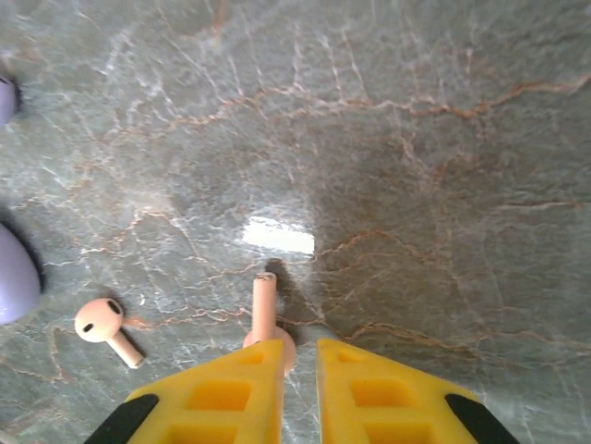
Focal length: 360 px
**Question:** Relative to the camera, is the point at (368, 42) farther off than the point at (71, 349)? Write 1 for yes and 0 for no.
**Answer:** 0

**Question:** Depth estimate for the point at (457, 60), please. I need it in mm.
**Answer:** 61mm

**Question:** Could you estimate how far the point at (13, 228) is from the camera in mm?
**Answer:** 148mm

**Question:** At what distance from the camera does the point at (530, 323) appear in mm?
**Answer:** 74mm

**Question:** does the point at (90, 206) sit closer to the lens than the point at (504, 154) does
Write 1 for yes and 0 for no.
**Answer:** 0

